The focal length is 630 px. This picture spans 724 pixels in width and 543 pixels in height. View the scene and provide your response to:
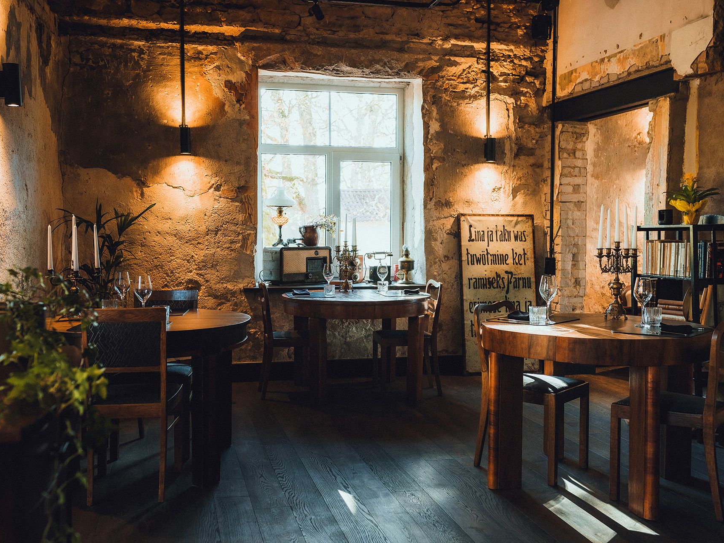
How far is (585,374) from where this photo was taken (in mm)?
5783

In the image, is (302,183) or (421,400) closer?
(421,400)

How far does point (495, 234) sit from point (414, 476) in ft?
10.4

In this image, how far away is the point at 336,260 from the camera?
5.39 m

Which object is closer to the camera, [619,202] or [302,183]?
[302,183]

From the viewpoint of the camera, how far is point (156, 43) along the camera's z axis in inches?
201

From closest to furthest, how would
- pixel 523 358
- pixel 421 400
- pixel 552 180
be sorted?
pixel 523 358, pixel 421 400, pixel 552 180

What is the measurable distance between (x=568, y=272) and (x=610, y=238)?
2.65 meters

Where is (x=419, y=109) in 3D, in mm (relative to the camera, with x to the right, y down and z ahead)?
(532, -1498, 5788)

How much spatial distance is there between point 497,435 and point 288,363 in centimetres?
277

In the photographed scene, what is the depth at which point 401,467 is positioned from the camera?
10.9 feet

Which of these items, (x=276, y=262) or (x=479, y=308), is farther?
(x=276, y=262)

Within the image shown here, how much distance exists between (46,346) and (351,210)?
4916mm

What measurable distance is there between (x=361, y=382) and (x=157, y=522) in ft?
9.45

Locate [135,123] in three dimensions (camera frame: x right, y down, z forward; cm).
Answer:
(-186, -122, 510)

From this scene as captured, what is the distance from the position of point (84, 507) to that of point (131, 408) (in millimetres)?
475

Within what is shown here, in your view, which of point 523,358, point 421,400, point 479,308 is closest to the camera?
point 523,358

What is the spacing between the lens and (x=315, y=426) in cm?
406

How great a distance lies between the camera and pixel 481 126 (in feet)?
19.2

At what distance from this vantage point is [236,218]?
5.30m

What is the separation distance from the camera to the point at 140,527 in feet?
8.47

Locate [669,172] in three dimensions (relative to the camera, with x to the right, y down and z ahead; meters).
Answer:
(2.27, -0.74, 4.67)

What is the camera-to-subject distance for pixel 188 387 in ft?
10.8
